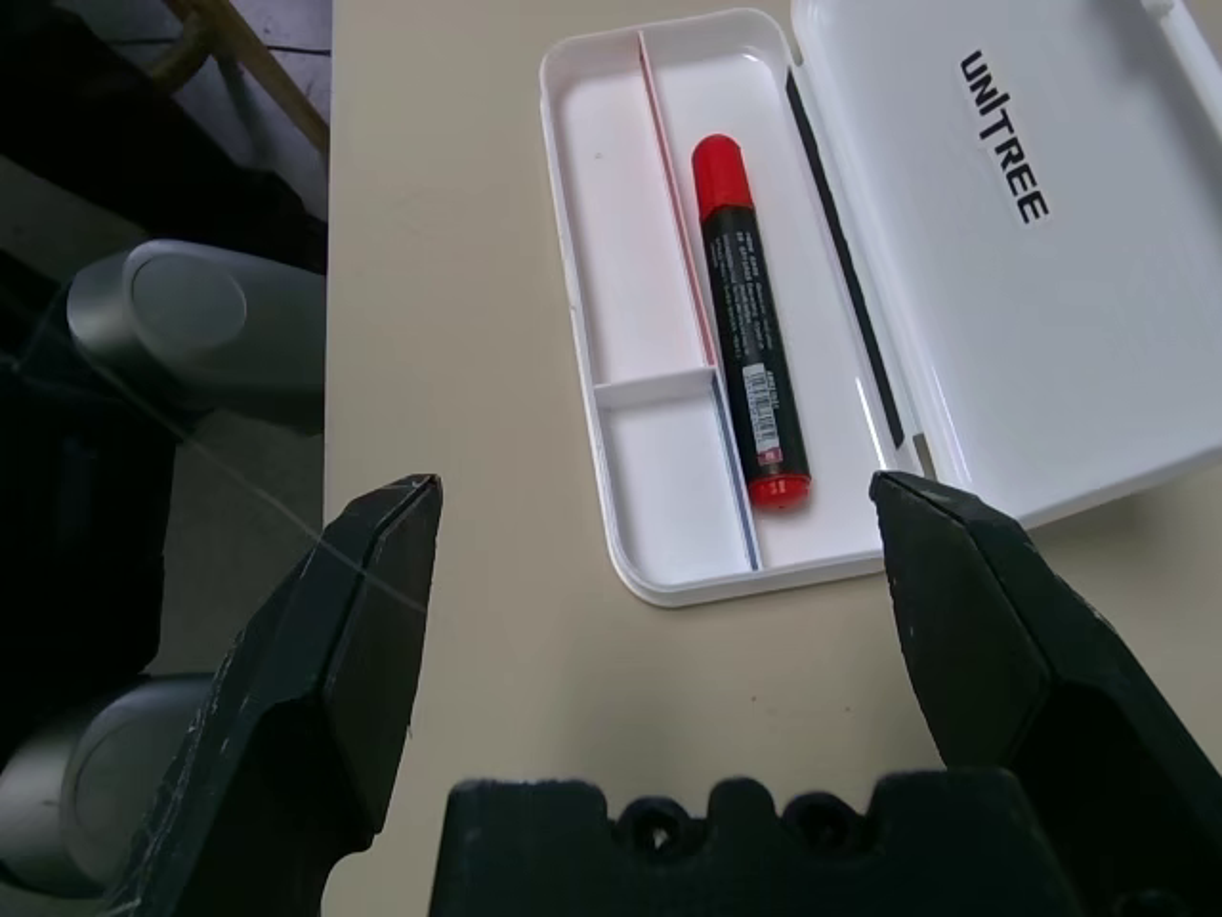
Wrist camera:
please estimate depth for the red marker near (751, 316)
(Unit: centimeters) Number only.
22.0
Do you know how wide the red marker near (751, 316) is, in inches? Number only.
0.7
